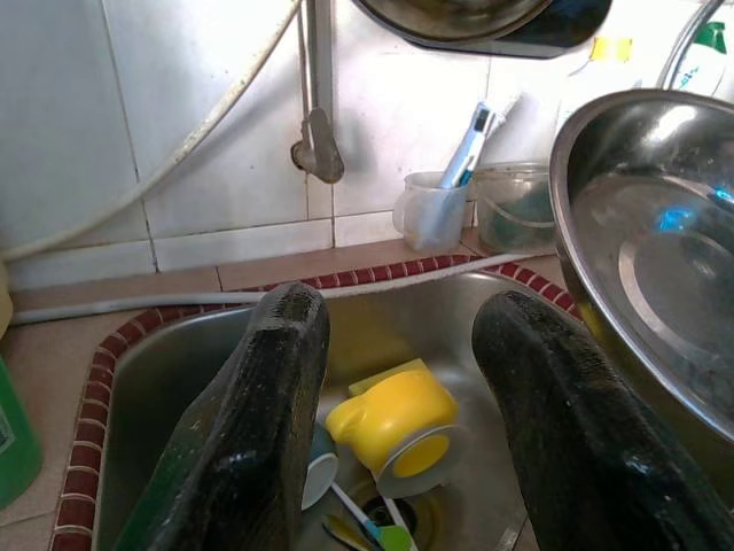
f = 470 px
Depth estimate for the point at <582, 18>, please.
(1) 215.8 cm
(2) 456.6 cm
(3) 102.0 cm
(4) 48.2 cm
4
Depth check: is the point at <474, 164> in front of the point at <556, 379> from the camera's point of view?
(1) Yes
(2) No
2
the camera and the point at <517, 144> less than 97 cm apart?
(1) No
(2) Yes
2
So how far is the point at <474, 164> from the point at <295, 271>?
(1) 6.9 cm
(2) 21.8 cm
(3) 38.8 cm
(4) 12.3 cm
2
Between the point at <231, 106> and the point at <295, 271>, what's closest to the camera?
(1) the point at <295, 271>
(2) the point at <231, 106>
2
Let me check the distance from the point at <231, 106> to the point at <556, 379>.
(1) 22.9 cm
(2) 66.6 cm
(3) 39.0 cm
3
